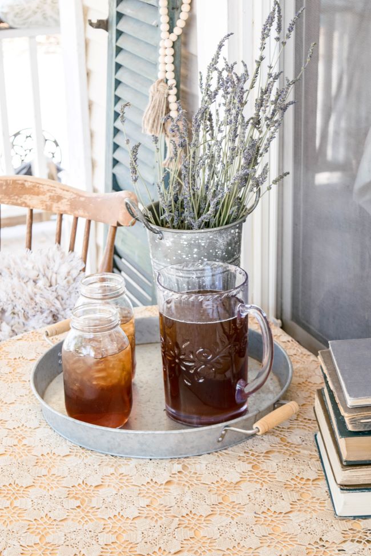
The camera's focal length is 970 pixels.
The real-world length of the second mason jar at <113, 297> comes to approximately 16 centimetres.
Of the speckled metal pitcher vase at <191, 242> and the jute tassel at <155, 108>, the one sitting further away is the jute tassel.
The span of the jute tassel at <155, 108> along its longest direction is 11 centimetres.
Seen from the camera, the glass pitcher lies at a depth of 128 centimetres.
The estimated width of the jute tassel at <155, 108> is 4 centimetres.
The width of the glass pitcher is 15 centimetres.
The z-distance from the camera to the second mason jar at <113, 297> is 144 centimetres.
